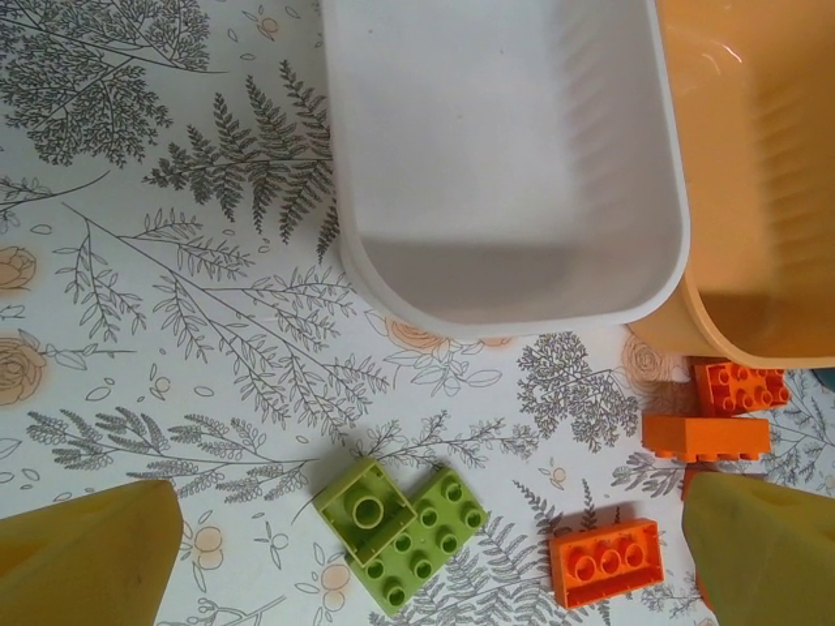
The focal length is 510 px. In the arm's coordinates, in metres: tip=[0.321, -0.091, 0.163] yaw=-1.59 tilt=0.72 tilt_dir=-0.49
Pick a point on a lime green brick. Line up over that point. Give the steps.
Lime green brick: pixel (450, 515)
Where the gripper would land: (309, 446)
Error right in the image ≈ 0.065 m
Error up in the image ≈ -0.034 m
Image right, in the arm's axes = (cos(yaw), sin(yaw)) = (cos(-1.59), sin(-1.59)) = (-0.019, -1.000)
Image up, in the arm's axes = (-sin(yaw), cos(yaw)) = (1.000, -0.019)
Move = error right * image right + error up * image up = 0.065 * (-0.019, -1.000) + (-0.034) * (1.000, -0.019) = (-0.035, -0.064) m
New position = tip + move = (0.321, -0.091) + (-0.035, -0.064) = (0.286, -0.155) m
Distance to move = sqrt((-0.035)^2 + (-0.064)^2) = 0.073 m
Already lined up (within 0.02 m)? 0.073 >= 0.02, so no
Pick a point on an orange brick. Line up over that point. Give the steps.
Orange brick: pixel (609, 561)
Where the gripper would land: (309, 446)
Error right in the image ≈ 0.157 m
Error up in the image ≈ -0.066 m
Image right, in the arm's axes = (cos(yaw), sin(yaw)) = (cos(-1.59), sin(-1.59)) = (-0.019, -1.000)
Image up, in the arm's axes = (-sin(yaw), cos(yaw)) = (1.000, -0.019)
Move = error right * image right + error up * image up = 0.157 * (-0.019, -1.000) + (-0.066) * (1.000, -0.019) = (-0.069, -0.156) m
New position = tip + move = (0.321, -0.091) + (-0.069, -0.156) = (0.252, -0.247) m
Distance to move = sqrt((-0.069)^2 + (-0.156)^2) = 0.171 m
Already lined up (within 0.02 m)? 0.171 >= 0.02, so no
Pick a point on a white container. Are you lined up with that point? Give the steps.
White container: pixel (512, 179)
Where the gripper would land: (309, 446)
Error right in the image ≈ 0.106 m
Error up in the image ≈ 0.141 m
Image right, in the arm's axes = (cos(yaw), sin(yaw)) = (cos(-1.59), sin(-1.59)) = (-0.019, -1.000)
Image up, in the arm's axes = (-sin(yaw), cos(yaw)) = (1.000, -0.019)
Move = error right * image right + error up * image up = 0.106 * (-0.019, -1.000) + 0.141 * (1.000, -0.019) = (0.139, -0.109) m
New position = tip + move = (0.321, -0.091) + (0.139, -0.109) = (0.460, -0.200) m
Distance to move = sqrt(0.139^2 + (-0.109)^2) = 0.177 m
Lined up (within 0.02 m)? 0.177 >= 0.02, so no
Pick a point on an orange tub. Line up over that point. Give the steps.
Orange tub: pixel (749, 61)
Where the gripper would land: (309, 446)
Error right in the image ≈ 0.299 m
Error up in the image ≈ 0.256 m
Image right, in the arm's axes = (cos(yaw), sin(yaw)) = (cos(-1.59), sin(-1.59)) = (-0.019, -1.000)
Image up, in the arm's axes = (-sin(yaw), cos(yaw)) = (1.000, -0.019)
Move = error right * image right + error up * image up = 0.299 * (-0.019, -1.000) + 0.256 * (1.000, -0.019) = (0.250, -0.304) m
New position = tip + move = (0.321, -0.091) + (0.250, -0.304) = (0.571, -0.395) m
Distance to move = sqrt(0.250^2 + (-0.304)^2) = 0.394 m
Already lined up (within 0.02 m)? 0.394 >= 0.02, so no
